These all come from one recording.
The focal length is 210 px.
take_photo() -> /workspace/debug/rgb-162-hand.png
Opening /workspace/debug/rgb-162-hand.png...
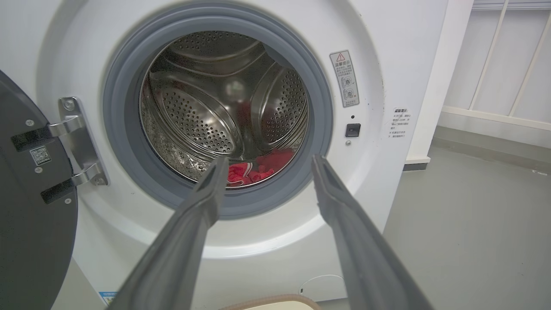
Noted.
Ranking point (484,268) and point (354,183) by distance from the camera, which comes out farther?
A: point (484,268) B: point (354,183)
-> A: point (484,268)
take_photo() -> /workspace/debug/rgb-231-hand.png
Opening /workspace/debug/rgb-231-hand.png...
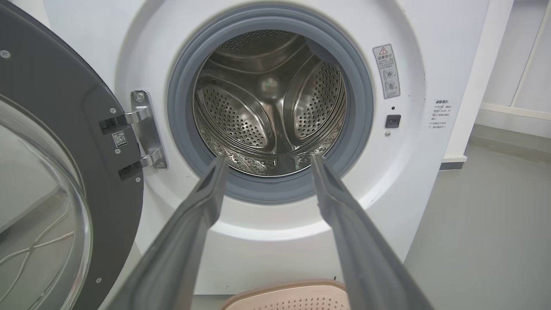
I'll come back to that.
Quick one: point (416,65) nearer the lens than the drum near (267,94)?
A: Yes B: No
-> A: Yes
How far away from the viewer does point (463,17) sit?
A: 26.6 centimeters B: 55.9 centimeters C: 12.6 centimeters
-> A: 26.6 centimeters
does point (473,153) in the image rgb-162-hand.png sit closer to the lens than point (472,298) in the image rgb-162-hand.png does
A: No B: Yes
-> A: No
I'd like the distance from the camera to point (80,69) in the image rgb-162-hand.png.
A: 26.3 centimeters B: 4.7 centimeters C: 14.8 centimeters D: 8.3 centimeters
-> A: 26.3 centimeters
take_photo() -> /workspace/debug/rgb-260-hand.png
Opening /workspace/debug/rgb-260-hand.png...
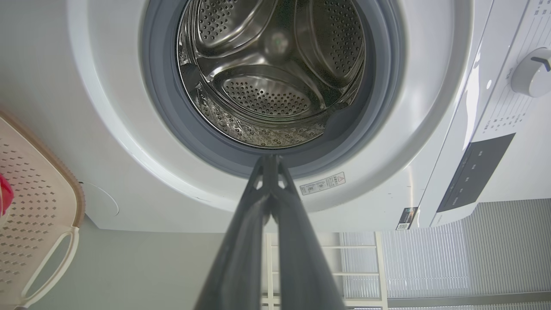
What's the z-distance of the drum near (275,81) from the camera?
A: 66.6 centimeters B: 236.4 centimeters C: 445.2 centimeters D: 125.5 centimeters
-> A: 66.6 centimeters
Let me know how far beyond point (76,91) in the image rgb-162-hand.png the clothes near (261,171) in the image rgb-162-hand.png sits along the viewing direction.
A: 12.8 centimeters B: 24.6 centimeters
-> B: 24.6 centimeters
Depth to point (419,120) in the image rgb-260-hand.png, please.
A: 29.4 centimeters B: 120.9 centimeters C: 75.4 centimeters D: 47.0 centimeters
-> A: 29.4 centimeters
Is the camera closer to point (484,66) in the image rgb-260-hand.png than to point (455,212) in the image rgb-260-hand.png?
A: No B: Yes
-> B: Yes
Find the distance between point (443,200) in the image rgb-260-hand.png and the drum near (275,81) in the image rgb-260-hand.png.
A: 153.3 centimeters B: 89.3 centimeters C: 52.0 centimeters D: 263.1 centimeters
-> C: 52.0 centimeters
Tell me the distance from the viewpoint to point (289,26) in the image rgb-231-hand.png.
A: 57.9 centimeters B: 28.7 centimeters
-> B: 28.7 centimeters
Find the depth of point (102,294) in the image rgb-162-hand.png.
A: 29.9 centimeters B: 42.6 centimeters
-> B: 42.6 centimeters
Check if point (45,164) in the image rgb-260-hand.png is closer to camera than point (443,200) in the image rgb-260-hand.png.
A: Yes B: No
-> A: Yes
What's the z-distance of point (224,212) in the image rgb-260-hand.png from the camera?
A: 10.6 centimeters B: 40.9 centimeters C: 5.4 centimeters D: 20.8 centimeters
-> B: 40.9 centimeters
